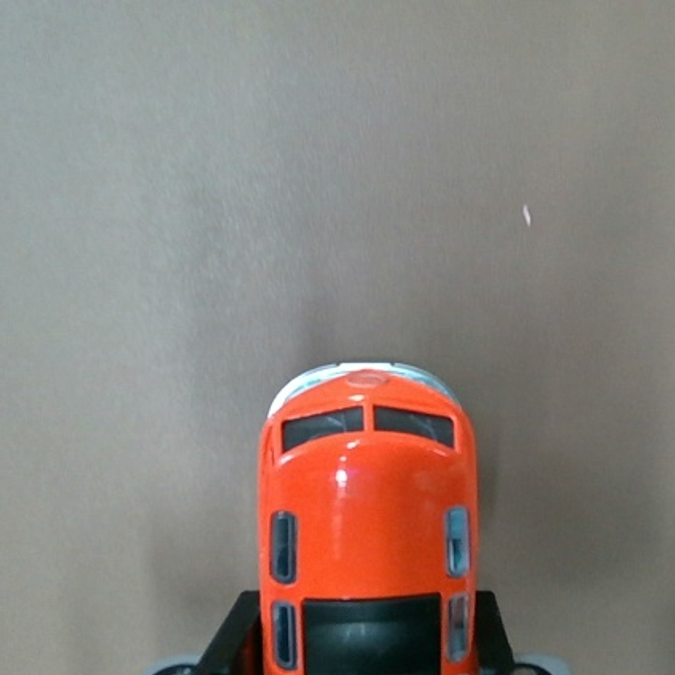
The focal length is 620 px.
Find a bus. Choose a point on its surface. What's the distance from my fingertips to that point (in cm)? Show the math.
Where the fingertips would meet: at (365, 622), depth ≈ 16.4 cm
Bus: at (365, 449), depth ≈ 12.1 cm
Forward = object depth − fingertip depth = 12.1 − 16.4 = -4.3 cm
Right of the fingertips ≈ 0.3 cm
Down from the fingertips ≈ -5.0 cm
Total distance = √(forward² + right² + down²) = √((-4.3)² + 0.3² + (-5.0)²) = 6.6 cm
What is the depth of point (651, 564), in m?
0.178
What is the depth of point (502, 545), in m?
0.174
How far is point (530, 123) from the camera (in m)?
0.164
